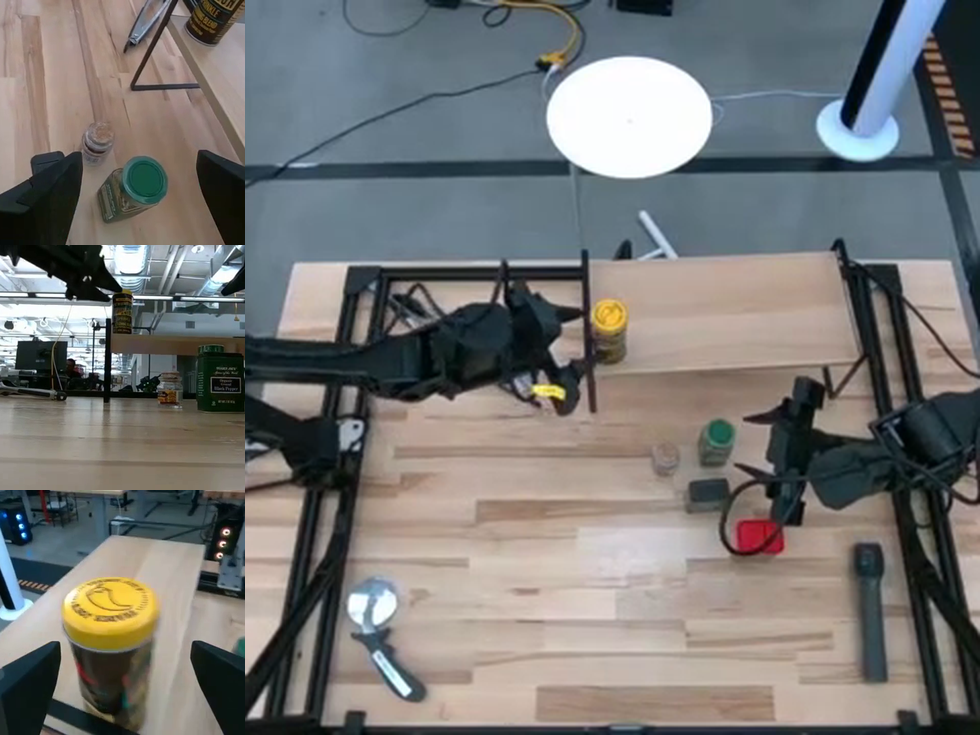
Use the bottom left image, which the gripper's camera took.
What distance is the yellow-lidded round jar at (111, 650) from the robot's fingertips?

0.013 m.

